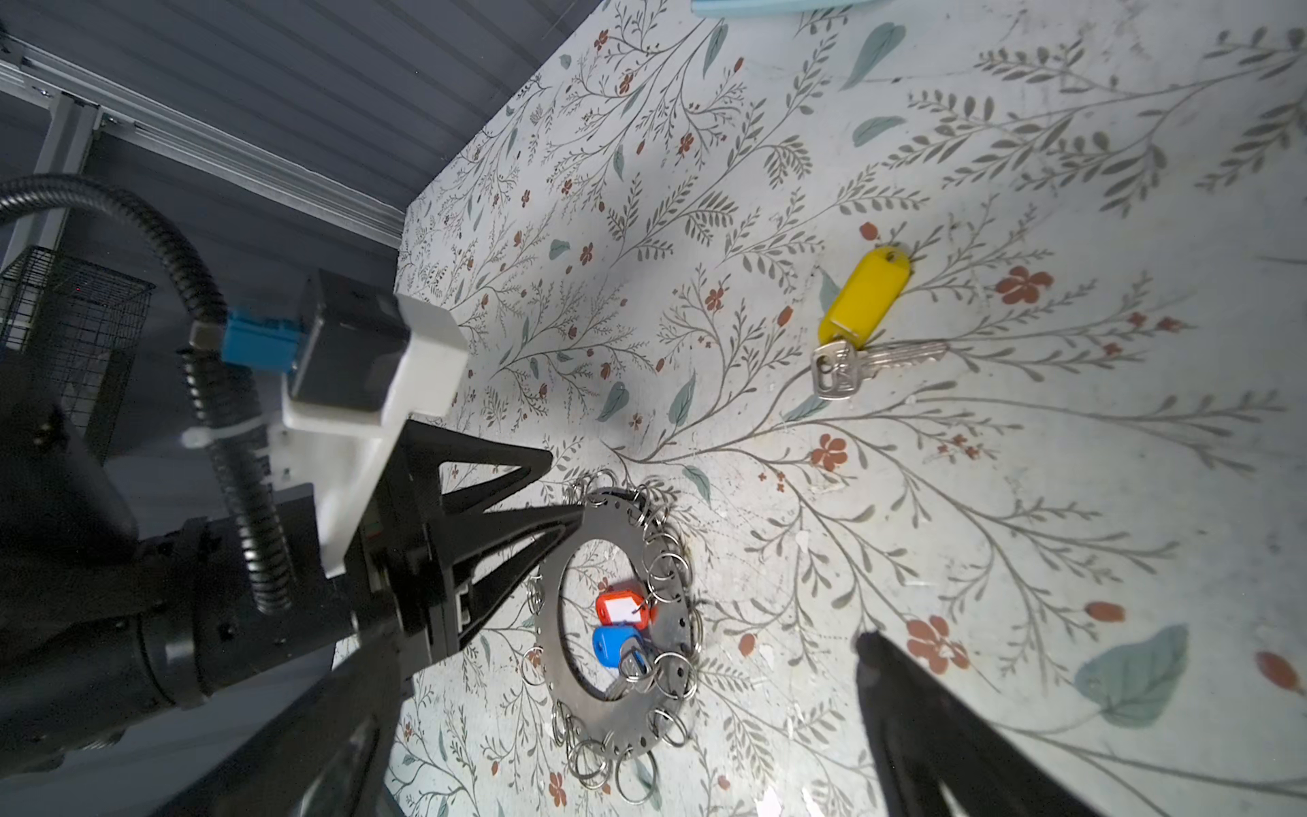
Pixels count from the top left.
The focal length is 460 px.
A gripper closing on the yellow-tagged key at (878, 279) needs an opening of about 0.021 metres.
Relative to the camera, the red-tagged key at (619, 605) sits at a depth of 0.278 metres.
